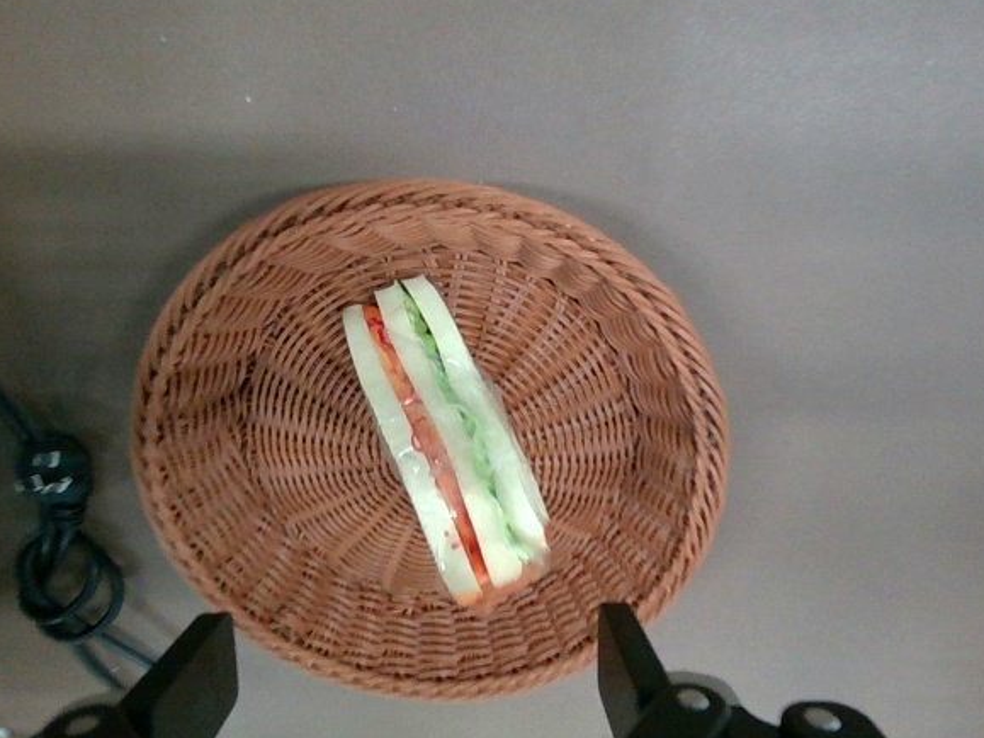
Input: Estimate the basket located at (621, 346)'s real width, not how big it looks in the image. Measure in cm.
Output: About 28.8cm.
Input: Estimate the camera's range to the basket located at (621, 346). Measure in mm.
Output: Roughly 336mm from the viewpoint.
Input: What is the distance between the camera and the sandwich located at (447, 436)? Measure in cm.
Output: It's about 28.1cm away.
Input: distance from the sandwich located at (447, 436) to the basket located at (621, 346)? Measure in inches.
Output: Somewhere around 4.3in.
